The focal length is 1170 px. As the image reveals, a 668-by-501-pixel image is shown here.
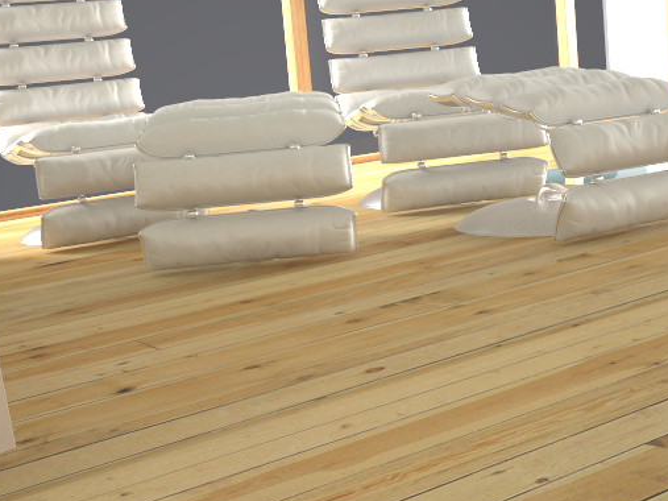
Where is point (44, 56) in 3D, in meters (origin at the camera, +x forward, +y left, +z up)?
(4.17, 1.05, 0.70)

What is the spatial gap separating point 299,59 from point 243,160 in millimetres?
2517

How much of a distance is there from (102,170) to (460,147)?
3.72 ft

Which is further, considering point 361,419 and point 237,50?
point 237,50

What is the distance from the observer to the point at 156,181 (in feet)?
9.82

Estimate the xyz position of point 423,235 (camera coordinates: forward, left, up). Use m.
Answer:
(3.35, -0.26, 0.04)

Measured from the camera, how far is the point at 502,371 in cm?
191

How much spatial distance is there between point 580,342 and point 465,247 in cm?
106

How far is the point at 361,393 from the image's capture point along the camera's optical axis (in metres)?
1.85

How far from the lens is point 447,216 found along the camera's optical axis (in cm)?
367

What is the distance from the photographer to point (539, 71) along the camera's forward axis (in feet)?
11.3

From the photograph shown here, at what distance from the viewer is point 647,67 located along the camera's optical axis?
7019mm

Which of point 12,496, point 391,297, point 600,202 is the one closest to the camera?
point 12,496

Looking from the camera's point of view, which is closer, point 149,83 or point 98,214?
point 98,214

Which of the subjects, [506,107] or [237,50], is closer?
[506,107]

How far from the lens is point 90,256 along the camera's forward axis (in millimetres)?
3514

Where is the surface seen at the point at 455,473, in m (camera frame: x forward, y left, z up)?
(1.48, -0.15, -0.28)

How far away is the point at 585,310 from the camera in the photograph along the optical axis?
7.47ft

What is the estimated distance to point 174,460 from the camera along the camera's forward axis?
63.5 inches

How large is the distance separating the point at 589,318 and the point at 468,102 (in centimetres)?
114

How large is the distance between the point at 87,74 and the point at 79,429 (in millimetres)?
2696

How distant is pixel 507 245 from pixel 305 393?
1303 mm

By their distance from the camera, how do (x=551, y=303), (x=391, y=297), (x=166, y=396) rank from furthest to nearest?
(x=391, y=297)
(x=551, y=303)
(x=166, y=396)
